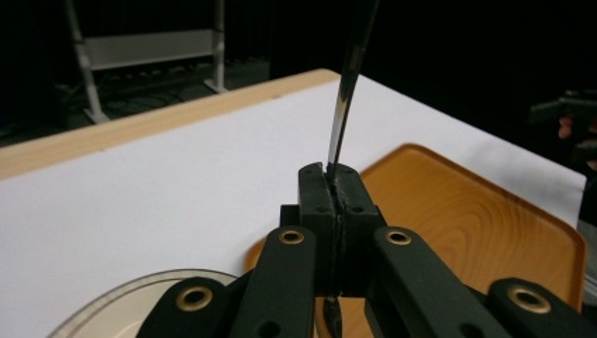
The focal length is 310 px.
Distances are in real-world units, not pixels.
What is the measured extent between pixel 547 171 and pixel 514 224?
22.5 cm

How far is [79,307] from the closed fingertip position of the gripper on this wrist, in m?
0.247

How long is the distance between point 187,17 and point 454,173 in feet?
5.950

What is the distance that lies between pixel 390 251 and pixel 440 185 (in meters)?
0.427

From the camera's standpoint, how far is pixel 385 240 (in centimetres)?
7.2

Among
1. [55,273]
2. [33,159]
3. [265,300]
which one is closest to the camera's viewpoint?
[265,300]

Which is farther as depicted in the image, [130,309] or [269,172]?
[269,172]

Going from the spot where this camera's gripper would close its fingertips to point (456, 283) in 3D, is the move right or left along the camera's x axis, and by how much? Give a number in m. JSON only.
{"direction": "right", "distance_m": 0.020}

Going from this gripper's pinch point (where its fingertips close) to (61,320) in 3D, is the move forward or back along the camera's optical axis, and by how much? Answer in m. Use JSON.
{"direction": "forward", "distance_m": 0.119}

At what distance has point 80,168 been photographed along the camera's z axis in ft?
1.172

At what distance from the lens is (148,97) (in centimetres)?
183.8

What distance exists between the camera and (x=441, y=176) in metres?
0.467

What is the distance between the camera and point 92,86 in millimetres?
1473

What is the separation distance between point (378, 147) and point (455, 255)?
0.218 m

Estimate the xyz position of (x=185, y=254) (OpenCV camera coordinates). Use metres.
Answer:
(-0.110, 0.082, 0.295)

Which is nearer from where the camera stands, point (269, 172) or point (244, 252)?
point (244, 252)

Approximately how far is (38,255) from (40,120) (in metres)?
1.275

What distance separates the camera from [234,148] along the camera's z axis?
1.446ft

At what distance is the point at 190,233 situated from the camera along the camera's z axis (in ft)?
1.034

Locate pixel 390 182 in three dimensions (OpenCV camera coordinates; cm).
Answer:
(13.0, 1.9, 43.3)

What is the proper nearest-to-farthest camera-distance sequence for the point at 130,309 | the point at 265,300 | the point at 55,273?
the point at 265,300, the point at 130,309, the point at 55,273

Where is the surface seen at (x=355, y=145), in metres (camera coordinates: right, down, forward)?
(0.093, -0.038, 0.501)

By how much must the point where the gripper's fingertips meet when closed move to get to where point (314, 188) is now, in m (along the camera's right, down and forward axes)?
(-0.005, -0.001, -0.016)

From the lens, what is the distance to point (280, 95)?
2.043 feet

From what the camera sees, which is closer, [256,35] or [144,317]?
[144,317]

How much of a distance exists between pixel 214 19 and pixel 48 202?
1.770 meters

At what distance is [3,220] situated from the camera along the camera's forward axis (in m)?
0.289
